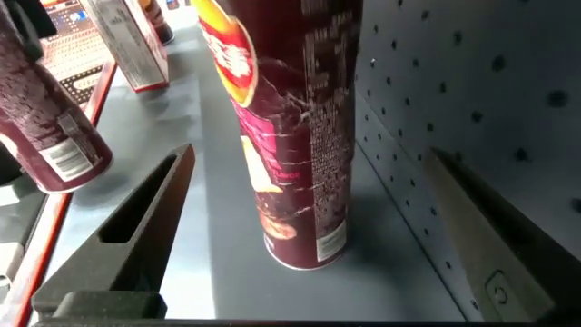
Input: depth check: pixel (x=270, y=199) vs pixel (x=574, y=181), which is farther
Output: I'd go with pixel (x=270, y=199).
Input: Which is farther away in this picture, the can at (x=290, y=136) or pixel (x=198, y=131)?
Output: The more distant is pixel (x=198, y=131).
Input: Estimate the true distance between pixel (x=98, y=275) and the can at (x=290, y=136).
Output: Best guess: 81mm.
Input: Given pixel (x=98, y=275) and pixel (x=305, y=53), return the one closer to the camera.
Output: Pixel (x=98, y=275) is closer.
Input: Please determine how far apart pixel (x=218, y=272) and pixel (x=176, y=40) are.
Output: It comes to 464mm.
